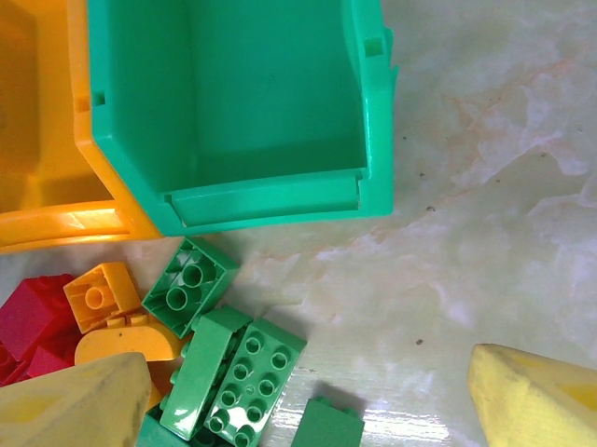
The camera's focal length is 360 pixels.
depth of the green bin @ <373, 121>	5 inches
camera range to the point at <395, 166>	8 inches
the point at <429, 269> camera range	8 inches
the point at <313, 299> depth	8 inches
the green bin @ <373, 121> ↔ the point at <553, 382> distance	4 inches
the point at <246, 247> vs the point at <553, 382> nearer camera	the point at <553, 382>
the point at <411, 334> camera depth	8 inches
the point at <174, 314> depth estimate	8 inches
